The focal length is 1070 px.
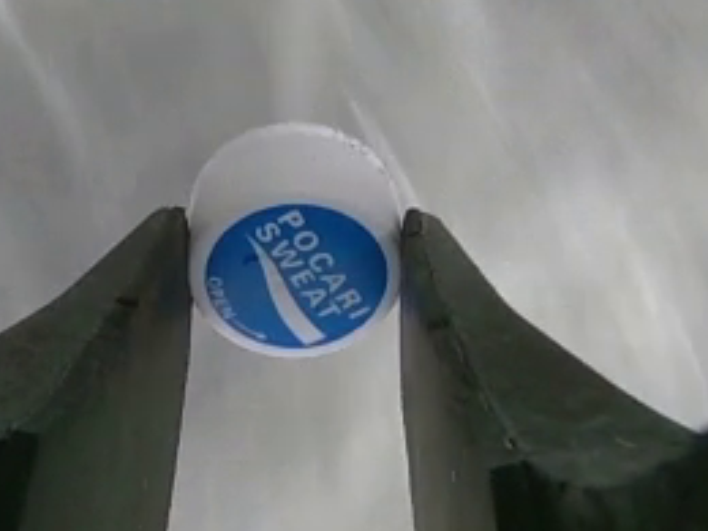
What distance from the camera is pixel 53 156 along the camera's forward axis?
20.4 centimetres

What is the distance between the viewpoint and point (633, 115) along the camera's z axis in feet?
0.712

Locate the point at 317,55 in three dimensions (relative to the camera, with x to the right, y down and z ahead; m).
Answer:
(-0.007, -0.040, 0.199)

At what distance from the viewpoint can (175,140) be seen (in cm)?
20.6

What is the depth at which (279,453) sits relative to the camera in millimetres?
261

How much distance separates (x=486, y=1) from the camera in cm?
19.7

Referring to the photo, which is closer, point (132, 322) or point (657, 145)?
point (132, 322)

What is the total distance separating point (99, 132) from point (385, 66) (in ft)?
0.184

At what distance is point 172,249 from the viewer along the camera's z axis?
0.133 m

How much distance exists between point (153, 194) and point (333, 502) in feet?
0.328

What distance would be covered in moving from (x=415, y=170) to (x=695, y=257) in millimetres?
70

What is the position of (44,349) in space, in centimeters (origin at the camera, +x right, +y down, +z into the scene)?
(-2.7, 0.7, 9.6)

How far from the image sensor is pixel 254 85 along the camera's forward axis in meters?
0.201

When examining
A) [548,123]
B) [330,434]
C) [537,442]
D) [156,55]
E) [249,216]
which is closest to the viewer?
[537,442]

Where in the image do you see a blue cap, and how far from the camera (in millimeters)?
(292, 276), 139 millimeters

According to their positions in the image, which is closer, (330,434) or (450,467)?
(450,467)

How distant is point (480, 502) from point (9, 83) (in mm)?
153

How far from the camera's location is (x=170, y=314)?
13.1 cm
